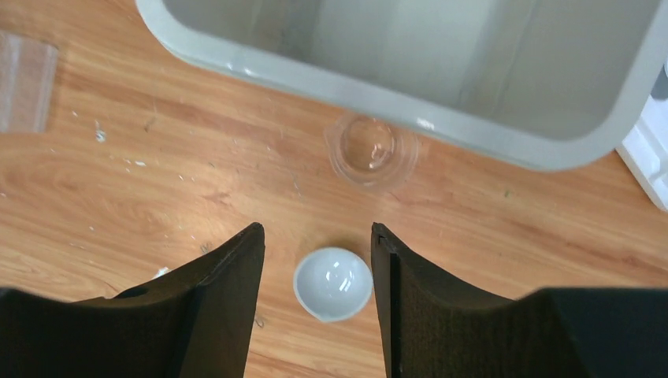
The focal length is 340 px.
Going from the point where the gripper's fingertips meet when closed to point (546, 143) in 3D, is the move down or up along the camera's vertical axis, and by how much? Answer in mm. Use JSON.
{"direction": "up", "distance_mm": 37}

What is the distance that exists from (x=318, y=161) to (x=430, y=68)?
11.8 centimetres

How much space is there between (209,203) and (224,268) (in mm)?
223

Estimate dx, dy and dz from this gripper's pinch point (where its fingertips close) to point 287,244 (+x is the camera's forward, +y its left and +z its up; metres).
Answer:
(0.153, 0.032, -0.032)

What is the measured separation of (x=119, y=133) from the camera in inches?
11.57

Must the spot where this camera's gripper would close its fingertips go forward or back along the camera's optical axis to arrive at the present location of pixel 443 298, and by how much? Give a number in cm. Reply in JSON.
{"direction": "back", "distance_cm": 8.0}

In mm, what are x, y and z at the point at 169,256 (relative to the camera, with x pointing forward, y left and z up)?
(309, 148, -63)

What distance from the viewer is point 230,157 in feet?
0.960

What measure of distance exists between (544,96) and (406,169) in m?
0.124

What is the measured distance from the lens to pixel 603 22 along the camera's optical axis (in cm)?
15.1

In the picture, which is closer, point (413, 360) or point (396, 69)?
point (413, 360)

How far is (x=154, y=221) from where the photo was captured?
0.999 feet

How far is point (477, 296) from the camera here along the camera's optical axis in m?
0.072

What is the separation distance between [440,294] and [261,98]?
24.7 cm

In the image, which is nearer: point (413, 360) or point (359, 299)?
point (413, 360)

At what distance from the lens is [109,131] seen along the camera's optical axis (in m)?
0.294

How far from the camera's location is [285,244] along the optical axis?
0.991 ft

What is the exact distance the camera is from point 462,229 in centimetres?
29.3

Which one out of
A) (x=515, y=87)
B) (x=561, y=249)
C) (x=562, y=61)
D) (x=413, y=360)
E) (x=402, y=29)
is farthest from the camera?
(x=561, y=249)

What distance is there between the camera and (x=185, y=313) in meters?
0.067

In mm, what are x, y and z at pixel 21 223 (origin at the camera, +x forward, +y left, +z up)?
(311, 287, -34)

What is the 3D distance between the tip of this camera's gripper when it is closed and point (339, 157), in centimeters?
14.7

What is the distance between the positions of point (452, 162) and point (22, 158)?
1.247 feet

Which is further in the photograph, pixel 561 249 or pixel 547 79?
pixel 561 249

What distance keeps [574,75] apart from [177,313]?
0.625ft

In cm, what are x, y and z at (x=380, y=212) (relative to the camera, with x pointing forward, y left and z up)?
(29.4, -4.3, -2.2)

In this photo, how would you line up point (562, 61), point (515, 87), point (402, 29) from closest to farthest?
point (562, 61) → point (515, 87) → point (402, 29)
